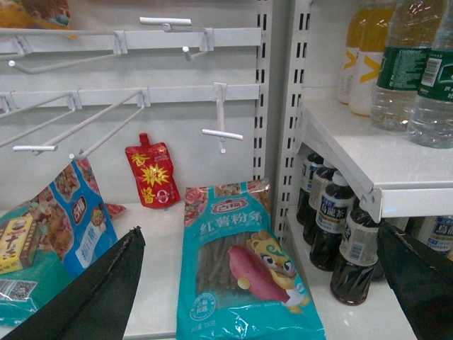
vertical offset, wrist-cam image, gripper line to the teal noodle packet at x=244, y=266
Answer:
Down: 11.0in
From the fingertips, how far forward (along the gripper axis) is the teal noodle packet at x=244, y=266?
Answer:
9.4in
